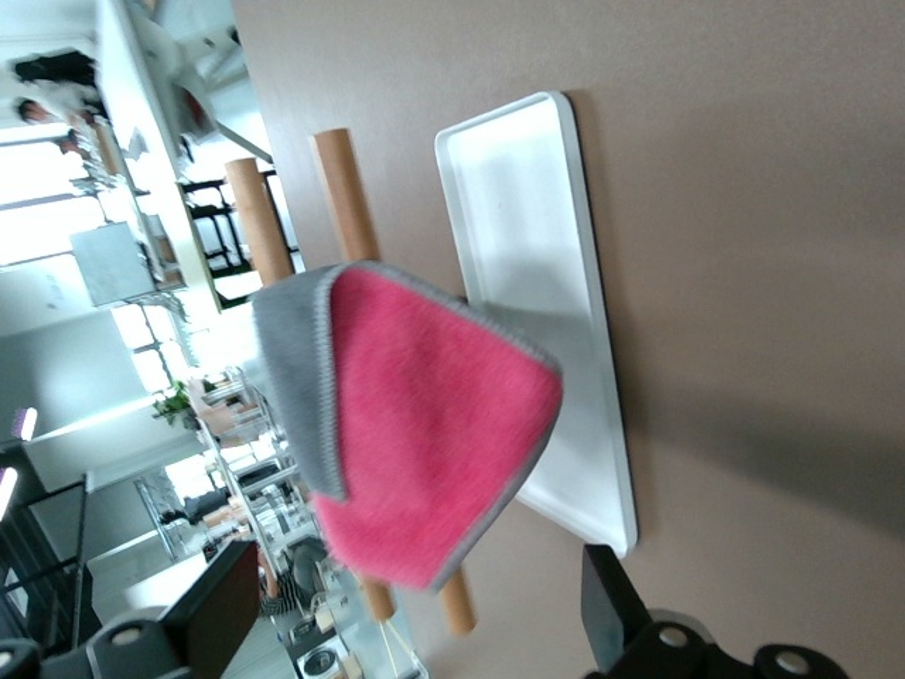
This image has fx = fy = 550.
The width across the cloth at (417,432) works out to 12.5 centimeters.
